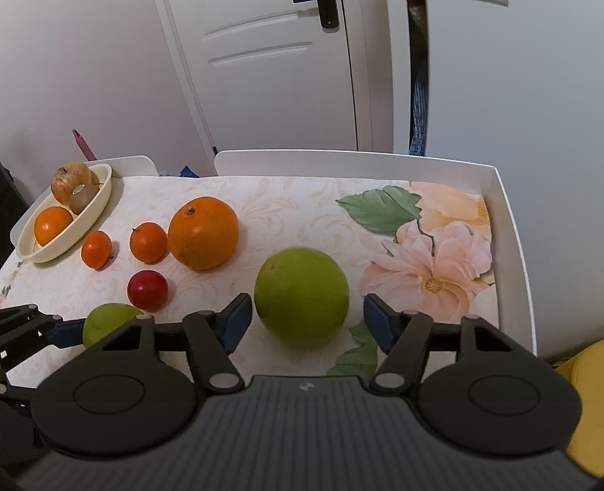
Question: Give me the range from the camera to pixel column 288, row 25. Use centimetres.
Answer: 85.4 cm

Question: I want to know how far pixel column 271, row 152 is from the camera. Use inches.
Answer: 10.0 in

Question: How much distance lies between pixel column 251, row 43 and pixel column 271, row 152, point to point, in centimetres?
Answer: 100.2 cm

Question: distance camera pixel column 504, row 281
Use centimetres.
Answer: 14.8 cm

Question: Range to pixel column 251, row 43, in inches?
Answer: 37.3 in

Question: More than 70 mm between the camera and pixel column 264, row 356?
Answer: Yes

